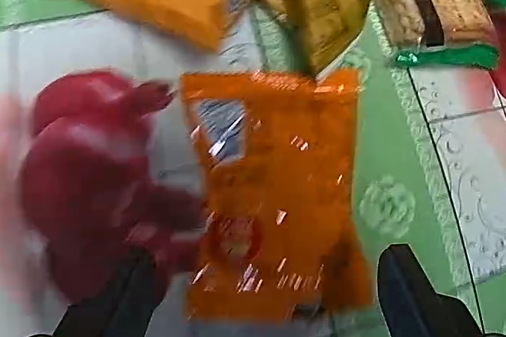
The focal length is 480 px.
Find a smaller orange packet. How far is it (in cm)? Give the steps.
Position in the image: (274, 138)
Edge pixels: (271, 73), (280, 321)
Apparent span = sqrt((280 - 271)^2 + (321 - 73)^2) = 248 px
Physical span ≈ 8.4 cm
Distance = focal length * physical span / apparent span = 480 * 8.4 / 248 = 16.3 cm
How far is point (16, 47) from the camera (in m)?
0.16
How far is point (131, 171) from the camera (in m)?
0.15
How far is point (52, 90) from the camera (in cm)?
15.8
